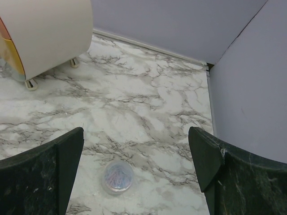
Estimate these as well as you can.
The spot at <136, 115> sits 47.0 cm from the camera.
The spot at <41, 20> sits 29.5 cm from the camera.
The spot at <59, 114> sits 41.5 cm from the camera.
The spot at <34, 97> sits 41.9 cm from the camera.
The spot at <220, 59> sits 66.2 cm from the camera.
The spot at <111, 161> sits 39.2 cm from the camera.
